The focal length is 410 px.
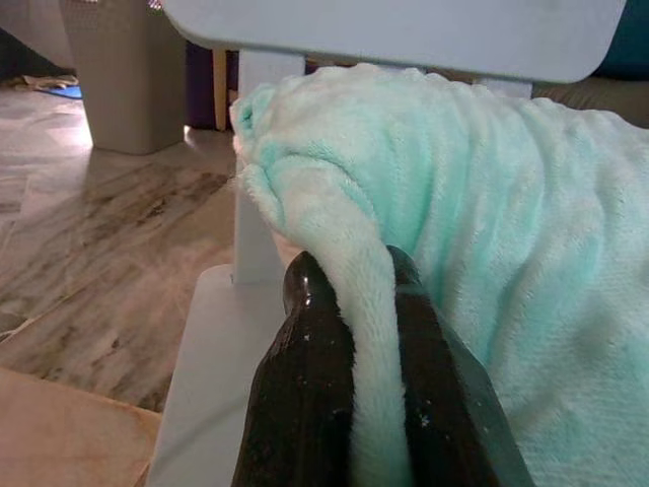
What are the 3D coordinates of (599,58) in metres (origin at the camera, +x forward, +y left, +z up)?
(0.335, -0.224, 0.154)

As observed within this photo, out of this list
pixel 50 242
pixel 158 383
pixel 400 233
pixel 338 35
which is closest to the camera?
pixel 400 233

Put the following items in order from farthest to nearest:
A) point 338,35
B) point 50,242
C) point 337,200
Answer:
point 50,242, point 338,35, point 337,200

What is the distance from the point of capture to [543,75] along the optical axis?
339 mm

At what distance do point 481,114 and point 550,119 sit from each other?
0.026m

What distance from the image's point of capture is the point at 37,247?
93.7 cm

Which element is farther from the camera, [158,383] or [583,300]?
[158,383]

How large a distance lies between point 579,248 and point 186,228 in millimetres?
1075

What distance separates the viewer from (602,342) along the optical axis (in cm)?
8.2

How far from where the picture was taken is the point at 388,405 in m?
0.057

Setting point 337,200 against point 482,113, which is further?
point 482,113

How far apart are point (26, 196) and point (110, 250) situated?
40.9 centimetres

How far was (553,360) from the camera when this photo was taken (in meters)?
0.084

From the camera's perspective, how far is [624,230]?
0.321ft

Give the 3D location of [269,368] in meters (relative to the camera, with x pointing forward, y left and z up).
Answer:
(0.065, 0.009, -0.019)

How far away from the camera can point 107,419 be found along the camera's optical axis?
590 millimetres

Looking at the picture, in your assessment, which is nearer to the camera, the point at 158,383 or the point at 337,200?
the point at 337,200

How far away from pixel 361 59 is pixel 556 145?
0.240 meters

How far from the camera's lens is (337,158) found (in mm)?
98

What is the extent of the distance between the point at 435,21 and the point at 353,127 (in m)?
0.265

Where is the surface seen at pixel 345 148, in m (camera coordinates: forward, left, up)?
(0.099, -0.005, 0.023)

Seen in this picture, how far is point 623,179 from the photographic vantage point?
0.360 ft

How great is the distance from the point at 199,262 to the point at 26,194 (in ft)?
2.025
